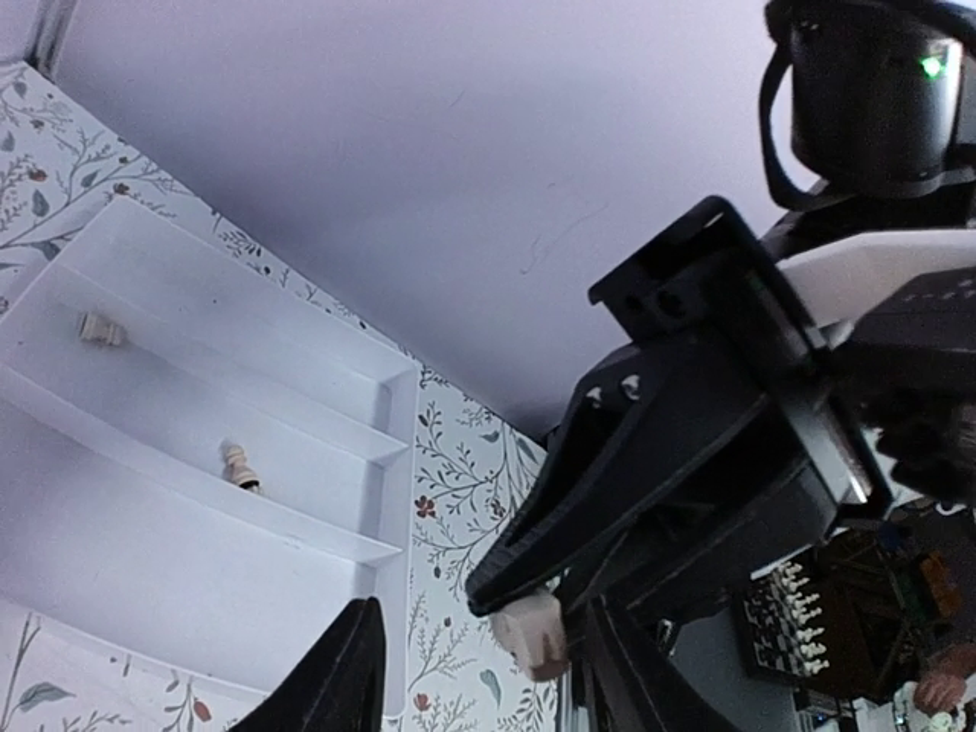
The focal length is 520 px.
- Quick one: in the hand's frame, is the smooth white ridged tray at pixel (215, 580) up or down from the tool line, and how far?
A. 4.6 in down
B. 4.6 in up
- A
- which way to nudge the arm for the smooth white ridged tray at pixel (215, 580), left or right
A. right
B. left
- B
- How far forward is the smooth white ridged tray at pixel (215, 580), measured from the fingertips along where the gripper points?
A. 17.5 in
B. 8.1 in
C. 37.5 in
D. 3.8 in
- D
